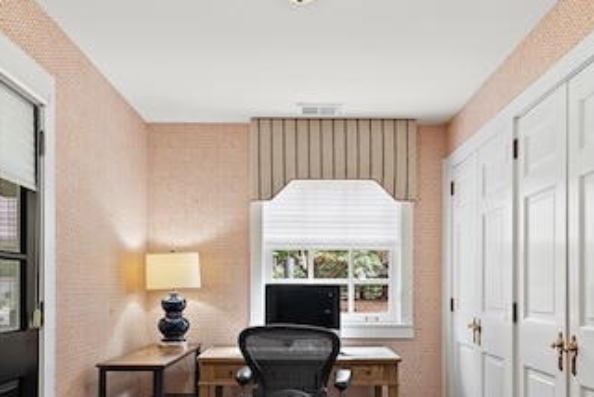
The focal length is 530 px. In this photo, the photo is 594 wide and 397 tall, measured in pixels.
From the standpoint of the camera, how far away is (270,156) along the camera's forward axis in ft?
13.5

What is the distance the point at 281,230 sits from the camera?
13.6ft

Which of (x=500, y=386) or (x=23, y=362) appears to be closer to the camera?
(x=23, y=362)

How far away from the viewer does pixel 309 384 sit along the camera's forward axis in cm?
281

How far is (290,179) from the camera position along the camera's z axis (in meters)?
4.09

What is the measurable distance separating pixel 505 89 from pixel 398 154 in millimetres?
1203

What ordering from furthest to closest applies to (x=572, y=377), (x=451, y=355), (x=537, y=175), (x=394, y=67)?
(x=451, y=355), (x=394, y=67), (x=537, y=175), (x=572, y=377)

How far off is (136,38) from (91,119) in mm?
564

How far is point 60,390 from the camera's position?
2.47 metres

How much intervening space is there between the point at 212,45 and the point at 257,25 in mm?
342

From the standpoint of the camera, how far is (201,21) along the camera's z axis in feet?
8.67

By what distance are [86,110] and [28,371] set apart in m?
1.45

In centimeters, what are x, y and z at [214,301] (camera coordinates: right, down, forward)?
(-63, 81, 402)

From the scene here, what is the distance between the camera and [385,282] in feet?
13.4

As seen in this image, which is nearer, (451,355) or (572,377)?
(572,377)

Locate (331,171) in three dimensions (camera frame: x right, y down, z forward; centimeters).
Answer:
(27, -18, 409)

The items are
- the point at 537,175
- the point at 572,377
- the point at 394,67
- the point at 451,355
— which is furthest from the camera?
the point at 451,355

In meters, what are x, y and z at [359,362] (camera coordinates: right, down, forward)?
(0.40, 1.05, 3.22)

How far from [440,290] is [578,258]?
1.90 m

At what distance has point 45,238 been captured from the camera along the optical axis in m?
2.43

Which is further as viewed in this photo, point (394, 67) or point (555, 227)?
point (394, 67)

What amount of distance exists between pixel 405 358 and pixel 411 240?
0.91 meters

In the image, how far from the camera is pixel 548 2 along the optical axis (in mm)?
2437
